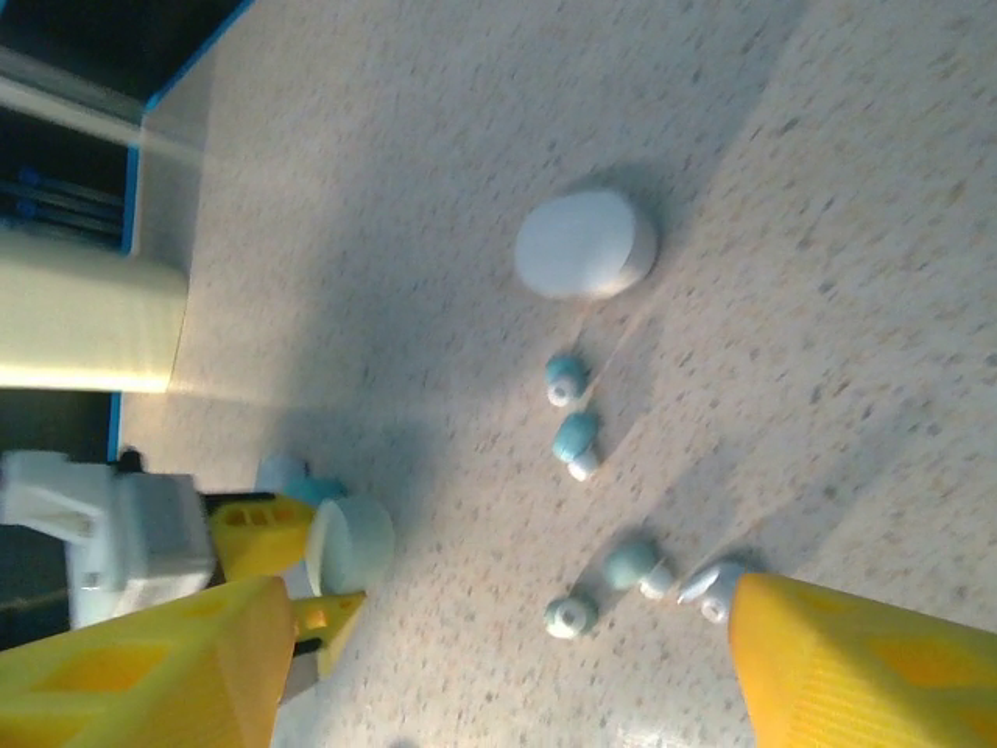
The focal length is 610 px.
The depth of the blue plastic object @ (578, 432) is 9.9 inches.
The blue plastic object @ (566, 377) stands 0.7 inches high.
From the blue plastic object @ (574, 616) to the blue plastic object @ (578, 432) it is 2.9 inches.
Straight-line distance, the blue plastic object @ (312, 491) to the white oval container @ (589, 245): 8.8 inches.
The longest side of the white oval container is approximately 2.4 inches.
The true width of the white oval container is 1.6 inches.
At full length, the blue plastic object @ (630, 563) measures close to 0.9 inches.
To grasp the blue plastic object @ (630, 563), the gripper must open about 0.6 inches.
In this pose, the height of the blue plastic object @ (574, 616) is 0.8 inches.
